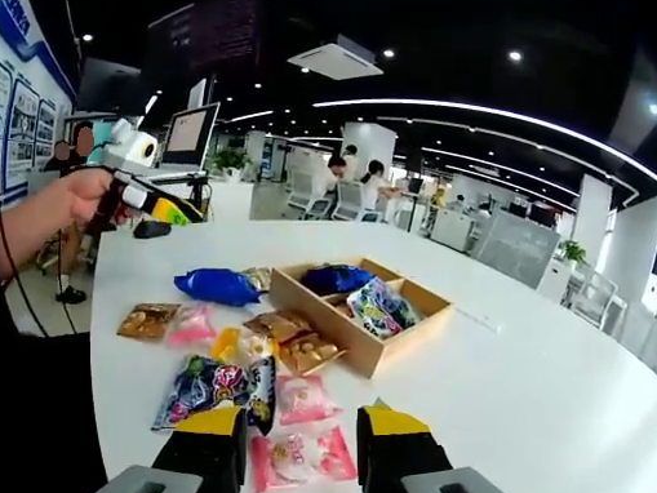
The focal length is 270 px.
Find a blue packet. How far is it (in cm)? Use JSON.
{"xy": [225, 287], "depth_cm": 34.2}
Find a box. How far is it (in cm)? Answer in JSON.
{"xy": [368, 354], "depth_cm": 26.6}
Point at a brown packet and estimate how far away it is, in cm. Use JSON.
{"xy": [145, 324], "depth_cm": 27.1}
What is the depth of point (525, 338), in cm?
38.7
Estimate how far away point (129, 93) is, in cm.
108.4
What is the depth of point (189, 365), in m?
0.226
